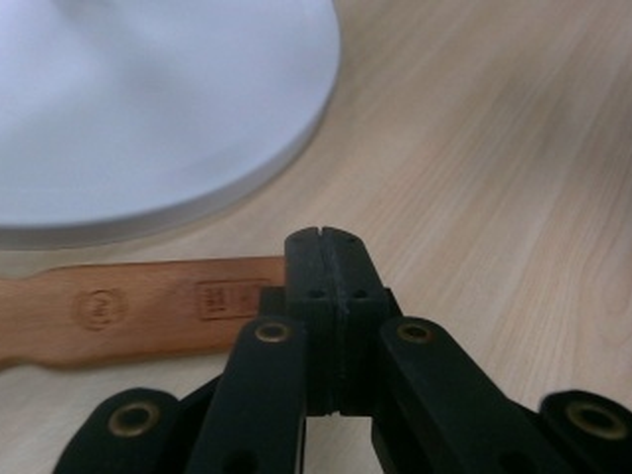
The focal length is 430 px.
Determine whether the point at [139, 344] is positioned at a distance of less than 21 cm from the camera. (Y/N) Y.
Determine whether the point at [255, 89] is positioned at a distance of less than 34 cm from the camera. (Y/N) Y.
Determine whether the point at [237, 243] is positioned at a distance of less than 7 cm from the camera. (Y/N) N.
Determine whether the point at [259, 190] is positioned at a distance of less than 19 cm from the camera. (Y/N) Y.
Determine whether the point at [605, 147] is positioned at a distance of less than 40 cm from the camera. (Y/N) Y.
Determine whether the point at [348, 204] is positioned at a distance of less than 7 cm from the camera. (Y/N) N.
